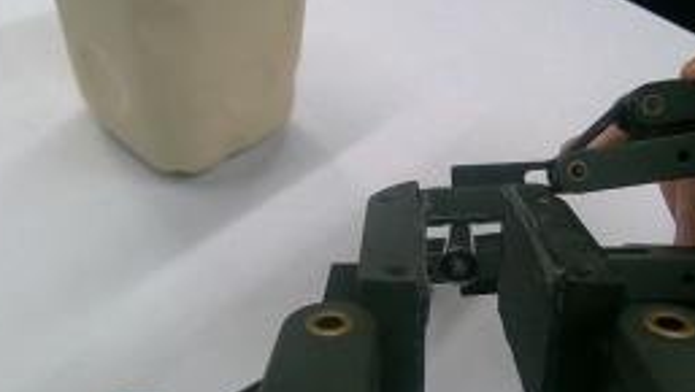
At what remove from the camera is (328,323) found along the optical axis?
0.251ft

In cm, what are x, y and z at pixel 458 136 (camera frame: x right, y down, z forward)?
(6.3, -3.3, 32.6)

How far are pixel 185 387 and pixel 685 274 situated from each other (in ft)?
0.552

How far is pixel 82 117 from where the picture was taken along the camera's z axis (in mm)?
295

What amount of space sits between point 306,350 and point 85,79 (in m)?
0.238

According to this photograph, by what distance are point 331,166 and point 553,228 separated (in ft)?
0.690

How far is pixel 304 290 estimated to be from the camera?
245mm

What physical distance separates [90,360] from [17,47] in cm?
19.3

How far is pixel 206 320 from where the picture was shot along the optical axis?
0.231 metres

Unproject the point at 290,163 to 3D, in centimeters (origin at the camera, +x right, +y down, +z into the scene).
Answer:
(-2.7, -1.6, 29.4)

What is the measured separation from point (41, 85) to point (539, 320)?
298mm

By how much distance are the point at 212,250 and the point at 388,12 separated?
227mm

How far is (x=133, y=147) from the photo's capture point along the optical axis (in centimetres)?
27.3

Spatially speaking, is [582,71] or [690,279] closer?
[690,279]

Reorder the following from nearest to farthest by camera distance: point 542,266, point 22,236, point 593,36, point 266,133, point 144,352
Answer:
point 542,266
point 144,352
point 22,236
point 266,133
point 593,36

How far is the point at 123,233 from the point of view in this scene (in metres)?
0.253

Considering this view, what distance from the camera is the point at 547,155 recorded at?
12.79 inches

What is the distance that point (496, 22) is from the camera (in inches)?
16.33

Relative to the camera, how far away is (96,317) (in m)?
0.226

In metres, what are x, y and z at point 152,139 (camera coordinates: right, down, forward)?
(-0.082, -0.024, 0.260)

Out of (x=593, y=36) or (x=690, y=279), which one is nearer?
(x=690, y=279)

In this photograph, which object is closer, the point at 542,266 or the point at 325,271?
the point at 542,266

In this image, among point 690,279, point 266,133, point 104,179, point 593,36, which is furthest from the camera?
point 593,36
